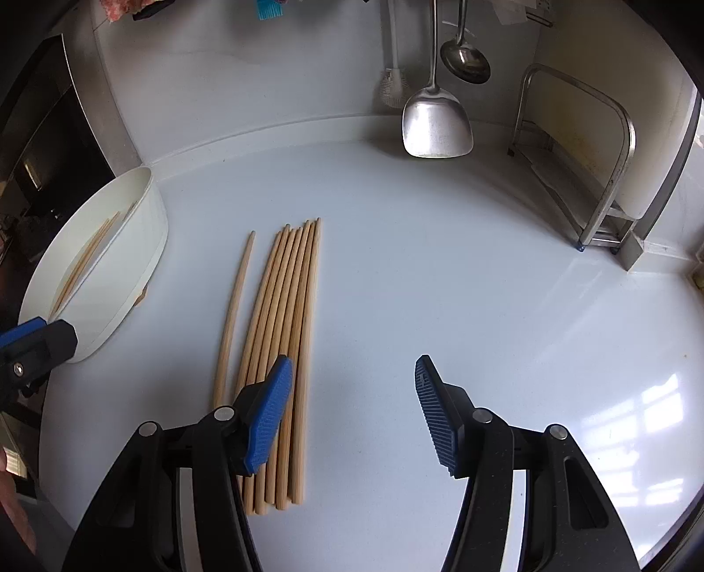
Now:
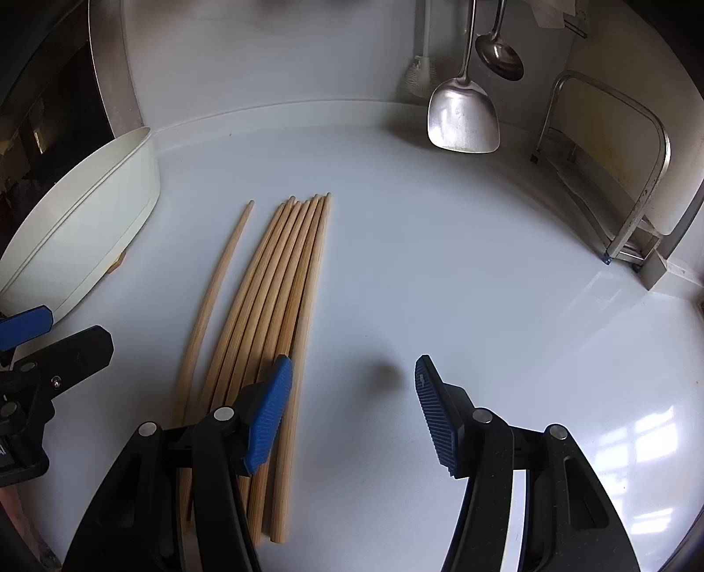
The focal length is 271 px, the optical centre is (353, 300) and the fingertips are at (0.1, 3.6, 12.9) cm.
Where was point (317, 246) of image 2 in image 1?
[312, 269]
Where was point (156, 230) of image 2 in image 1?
[172, 263]
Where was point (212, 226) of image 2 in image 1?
[221, 258]
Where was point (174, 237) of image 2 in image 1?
[190, 270]
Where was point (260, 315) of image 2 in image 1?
[272, 335]
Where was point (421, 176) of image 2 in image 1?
[400, 189]
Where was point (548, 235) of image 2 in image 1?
[523, 230]
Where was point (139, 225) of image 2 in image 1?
[156, 261]
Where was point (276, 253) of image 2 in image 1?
[279, 278]
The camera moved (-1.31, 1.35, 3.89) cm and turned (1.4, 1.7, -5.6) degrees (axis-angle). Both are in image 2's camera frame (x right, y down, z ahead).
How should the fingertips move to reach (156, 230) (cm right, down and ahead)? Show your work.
Match in image 1: (172, 263)
Lens distortion: too large to triangulate
Depth by eye: about 20.2 cm
Right of the camera: about -18.8 cm
Down from the camera: about -6.6 cm
From the fingertips = (right, down, depth) - fingertips = (-18.8, -6.6, 20.2) - (0.1, 3.6, 12.9) = (-18.9, -10.2, 7.3) cm
Between the fingers? no
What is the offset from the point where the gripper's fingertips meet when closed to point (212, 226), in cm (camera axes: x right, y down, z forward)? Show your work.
Match in image 1: (221, 258)
Lens distortion: too large to triangulate
Depth by eye: about 20.0 cm
Right of the camera: about -11.9 cm
Down from the camera: about -6.2 cm
From the fingertips = (right, down, depth) - fingertips = (-11.9, -6.2, 20.0) - (0.1, 3.6, 12.9) = (-12.0, -9.8, 7.1) cm
Between the fingers? no
